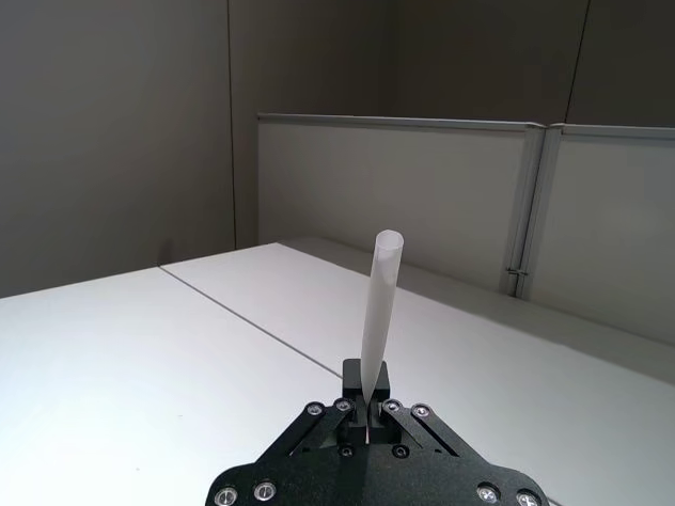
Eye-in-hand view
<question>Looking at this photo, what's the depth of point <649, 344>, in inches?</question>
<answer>30.7 in</answer>
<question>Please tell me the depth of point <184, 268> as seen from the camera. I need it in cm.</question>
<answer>98.4 cm</answer>
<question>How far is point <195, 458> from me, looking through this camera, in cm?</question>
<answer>44.1 cm</answer>
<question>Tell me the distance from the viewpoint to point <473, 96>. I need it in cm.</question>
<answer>226.0 cm</answer>
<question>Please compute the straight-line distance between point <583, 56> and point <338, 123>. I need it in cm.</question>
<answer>144.7 cm</answer>
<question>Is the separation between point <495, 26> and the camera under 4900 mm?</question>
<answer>Yes</answer>
